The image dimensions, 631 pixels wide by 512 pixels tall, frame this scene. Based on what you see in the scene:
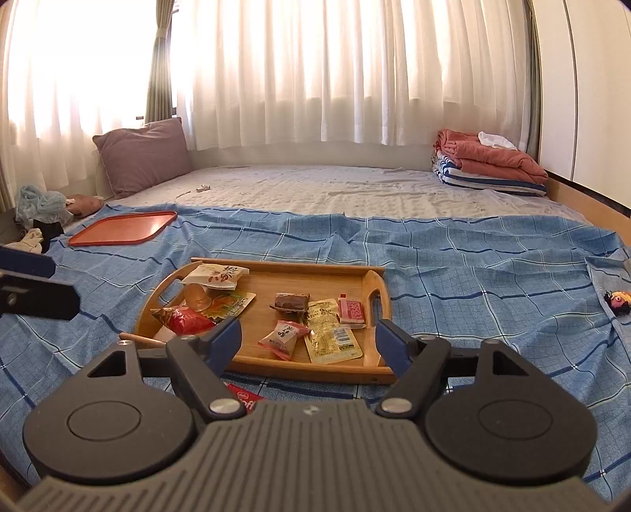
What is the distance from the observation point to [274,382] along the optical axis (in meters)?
0.317

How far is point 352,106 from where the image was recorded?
1482 mm

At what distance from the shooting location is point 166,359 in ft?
0.265

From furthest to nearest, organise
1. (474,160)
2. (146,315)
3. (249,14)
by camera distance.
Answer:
(249,14)
(474,160)
(146,315)

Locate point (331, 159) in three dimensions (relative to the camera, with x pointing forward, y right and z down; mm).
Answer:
(1644, 111, -525)

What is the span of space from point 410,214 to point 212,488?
2.979 ft

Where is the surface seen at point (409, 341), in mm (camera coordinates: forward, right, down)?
(94, 34, 31)

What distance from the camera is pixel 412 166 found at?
1.572 metres

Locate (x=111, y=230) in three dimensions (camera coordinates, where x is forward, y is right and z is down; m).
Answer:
(0.795, -0.651, -0.067)

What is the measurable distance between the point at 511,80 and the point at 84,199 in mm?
2321

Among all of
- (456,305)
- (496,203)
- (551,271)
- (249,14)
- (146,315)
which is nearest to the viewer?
(146,315)

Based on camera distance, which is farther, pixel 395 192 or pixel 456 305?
pixel 395 192

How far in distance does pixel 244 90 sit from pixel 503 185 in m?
1.495

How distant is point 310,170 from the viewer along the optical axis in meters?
1.523

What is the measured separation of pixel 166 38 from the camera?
4.574 feet

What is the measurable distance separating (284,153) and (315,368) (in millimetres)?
1557

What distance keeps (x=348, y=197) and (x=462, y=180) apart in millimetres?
569

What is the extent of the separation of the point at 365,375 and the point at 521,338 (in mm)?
236

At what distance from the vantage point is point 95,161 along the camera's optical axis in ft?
3.849

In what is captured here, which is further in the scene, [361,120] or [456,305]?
[361,120]

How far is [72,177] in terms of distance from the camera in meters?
1.044

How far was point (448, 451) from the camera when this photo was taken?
4.0cm

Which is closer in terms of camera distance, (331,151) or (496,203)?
(496,203)
